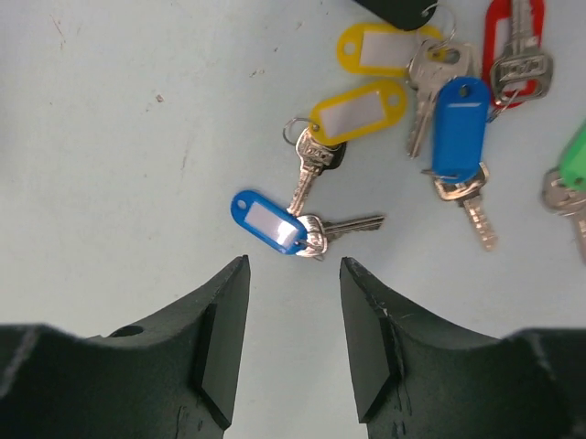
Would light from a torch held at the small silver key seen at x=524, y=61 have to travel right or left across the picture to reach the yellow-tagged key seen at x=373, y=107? left
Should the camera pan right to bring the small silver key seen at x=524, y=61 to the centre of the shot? yes
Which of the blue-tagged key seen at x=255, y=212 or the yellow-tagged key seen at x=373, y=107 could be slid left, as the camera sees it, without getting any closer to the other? the blue-tagged key
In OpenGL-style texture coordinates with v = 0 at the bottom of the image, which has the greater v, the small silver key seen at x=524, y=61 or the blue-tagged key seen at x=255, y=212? the small silver key
